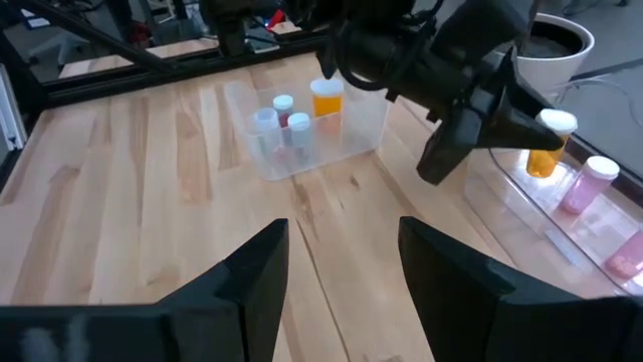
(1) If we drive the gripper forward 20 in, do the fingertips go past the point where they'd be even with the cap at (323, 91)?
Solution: yes
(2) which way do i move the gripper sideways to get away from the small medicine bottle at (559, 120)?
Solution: left
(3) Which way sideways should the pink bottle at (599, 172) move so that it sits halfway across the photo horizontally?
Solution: left
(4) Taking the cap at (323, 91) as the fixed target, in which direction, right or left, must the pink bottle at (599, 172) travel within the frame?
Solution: left
